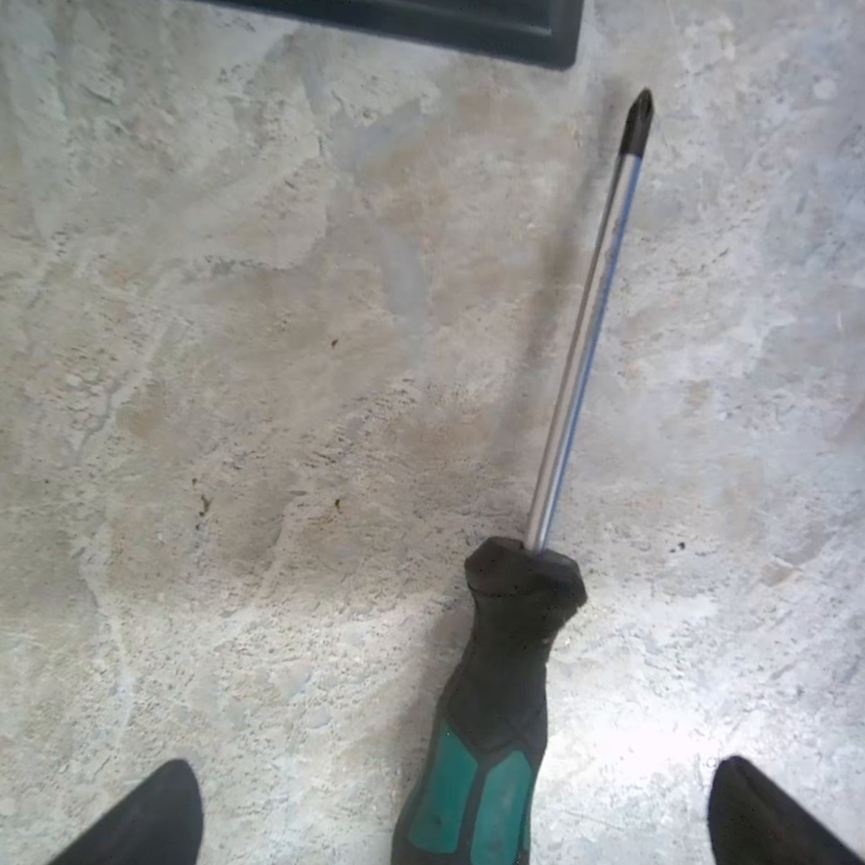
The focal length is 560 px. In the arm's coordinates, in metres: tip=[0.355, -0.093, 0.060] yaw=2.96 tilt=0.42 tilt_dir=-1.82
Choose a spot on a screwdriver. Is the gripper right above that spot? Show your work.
Screwdriver: at (460, 839)
Spot straight below the gripper: (455, 688)
Offset right in the picture ≈ 0.001 m
Offset up in the picture ≈ -0.028 m
Picture right, in the arm's axes = (cos(yaw), sin(yaw)) = (cos(2.96), sin(2.96)) = (-0.984, 0.181)
Picture up, in the arm's axes = (-sin(yaw), cos(yaw)) = (-0.181, -0.984)
Move = offset right · picture right + offset up · picture up = 0.001 · (-0.984, 0.181) + (-0.028) · (-0.181, -0.984) = (0.004, 0.028) m
Target = tip + move = (0.355, -0.093) + (0.004, 0.028) = (0.359, -0.065) m
Length of the move = √(0.004² + 0.028²) = 0.028 m
Lined up (within 0.02 m)? 0.028 ≥ 0.02, so no
